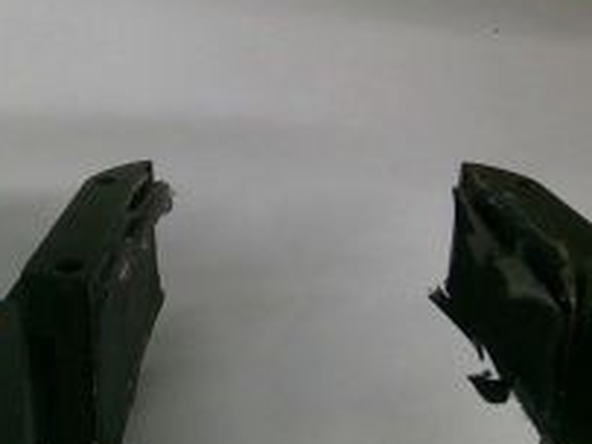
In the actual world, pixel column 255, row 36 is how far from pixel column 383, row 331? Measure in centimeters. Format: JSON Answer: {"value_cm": 8.5}
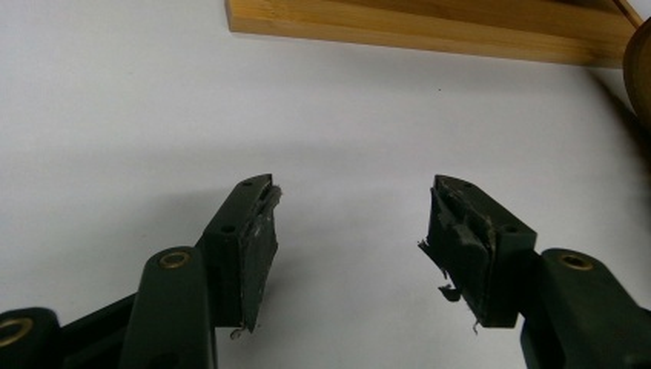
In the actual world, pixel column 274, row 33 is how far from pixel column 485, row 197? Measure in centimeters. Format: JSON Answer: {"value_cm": 14.0}
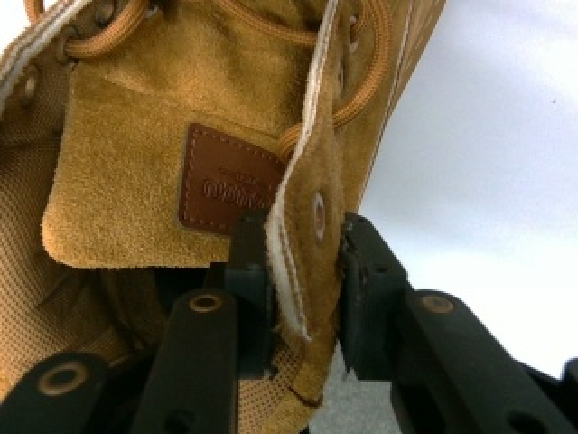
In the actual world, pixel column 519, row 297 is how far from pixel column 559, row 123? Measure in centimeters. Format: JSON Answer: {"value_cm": 9.2}
